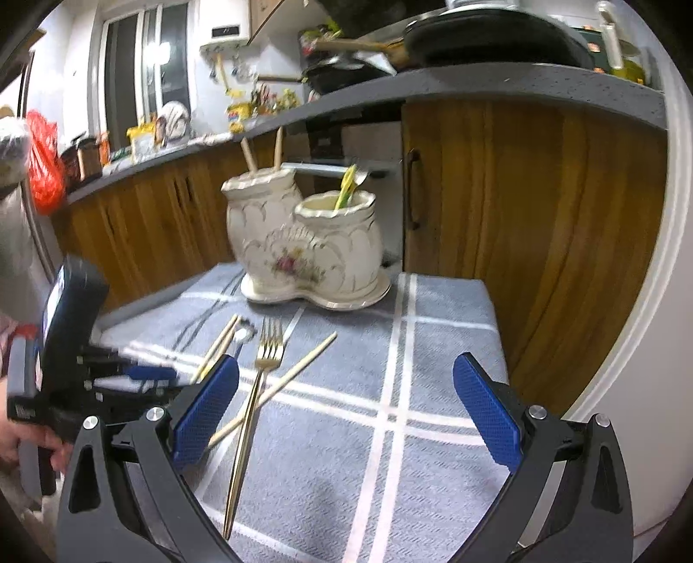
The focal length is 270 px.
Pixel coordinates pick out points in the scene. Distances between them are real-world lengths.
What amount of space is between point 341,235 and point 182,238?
1272 millimetres

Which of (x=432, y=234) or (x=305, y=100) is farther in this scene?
(x=305, y=100)

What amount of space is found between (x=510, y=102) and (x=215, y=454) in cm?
48.4

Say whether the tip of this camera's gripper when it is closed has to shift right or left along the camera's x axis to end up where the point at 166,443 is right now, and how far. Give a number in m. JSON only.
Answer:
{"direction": "left", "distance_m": 0.053}

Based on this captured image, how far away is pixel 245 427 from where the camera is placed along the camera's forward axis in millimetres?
180

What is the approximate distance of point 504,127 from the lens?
0.845 ft

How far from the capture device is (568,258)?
0.248 m

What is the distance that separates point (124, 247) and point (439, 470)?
4.911ft

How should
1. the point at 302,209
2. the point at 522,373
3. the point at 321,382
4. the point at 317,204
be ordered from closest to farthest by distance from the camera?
the point at 321,382 → the point at 302,209 → the point at 317,204 → the point at 522,373

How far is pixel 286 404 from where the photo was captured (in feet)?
0.653

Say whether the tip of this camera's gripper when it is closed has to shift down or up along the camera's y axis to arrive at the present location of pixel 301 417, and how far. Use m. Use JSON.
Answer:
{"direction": "down", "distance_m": 0.067}

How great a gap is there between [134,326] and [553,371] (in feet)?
5.499

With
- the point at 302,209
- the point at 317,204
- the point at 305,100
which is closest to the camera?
the point at 302,209

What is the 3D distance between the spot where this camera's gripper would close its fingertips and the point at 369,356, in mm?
115

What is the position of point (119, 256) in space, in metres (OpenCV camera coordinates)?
(-1.150, -0.145, 1.007)

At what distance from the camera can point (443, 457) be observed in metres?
0.145

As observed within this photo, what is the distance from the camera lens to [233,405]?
0.649 feet

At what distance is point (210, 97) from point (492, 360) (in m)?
2.007

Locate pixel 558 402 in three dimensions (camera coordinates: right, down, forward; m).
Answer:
(0.352, 0.193, 0.297)

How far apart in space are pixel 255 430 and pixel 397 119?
1.751ft

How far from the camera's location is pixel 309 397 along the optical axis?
20.4 cm

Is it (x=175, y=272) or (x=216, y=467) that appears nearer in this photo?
(x=216, y=467)

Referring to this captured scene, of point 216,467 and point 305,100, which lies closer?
point 216,467

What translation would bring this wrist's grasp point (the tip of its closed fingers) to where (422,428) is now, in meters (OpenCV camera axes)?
(0.057, 0.069, 0.039)

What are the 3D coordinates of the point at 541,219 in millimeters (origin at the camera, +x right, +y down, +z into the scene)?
(256, -84, 268)

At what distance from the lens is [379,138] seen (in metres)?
0.470

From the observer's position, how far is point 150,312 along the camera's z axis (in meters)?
1.210
